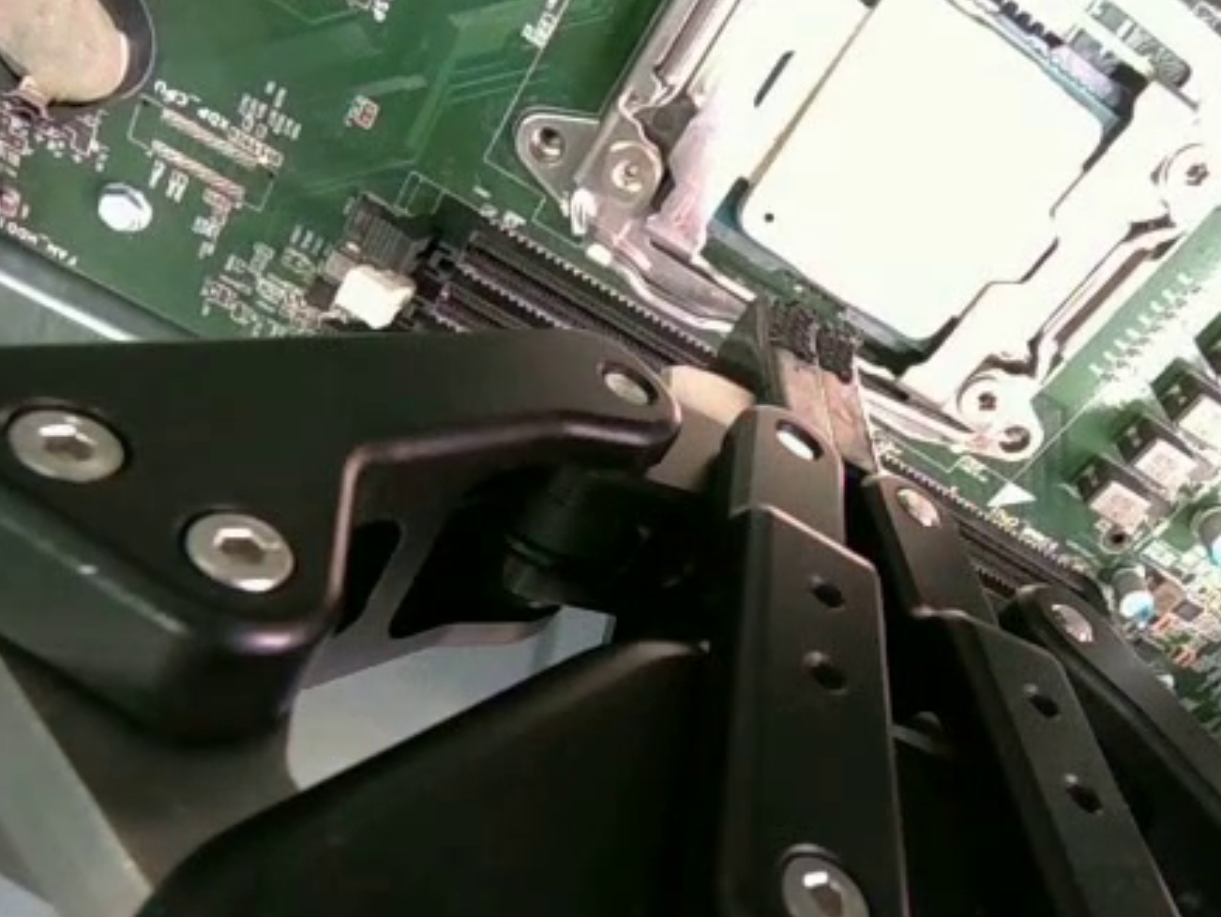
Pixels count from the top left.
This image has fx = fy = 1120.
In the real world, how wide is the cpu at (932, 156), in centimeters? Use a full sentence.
The estimated width of the cpu at (932, 156) is 4.3 centimeters.
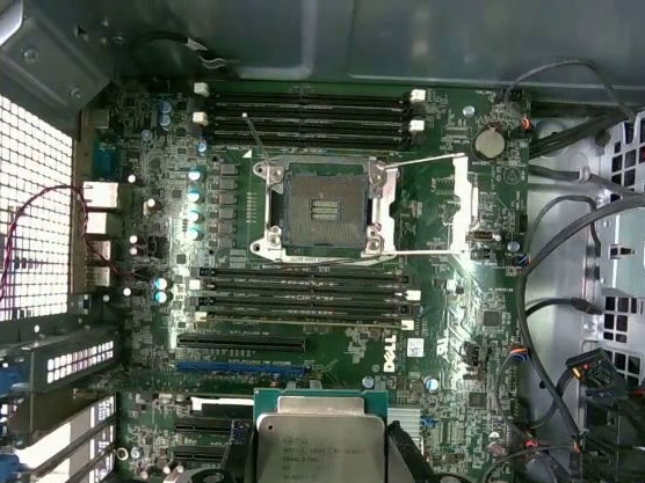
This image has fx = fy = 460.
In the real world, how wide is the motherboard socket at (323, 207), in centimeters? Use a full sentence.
The estimated width of the motherboard socket at (323, 207) is 8.8 centimeters.
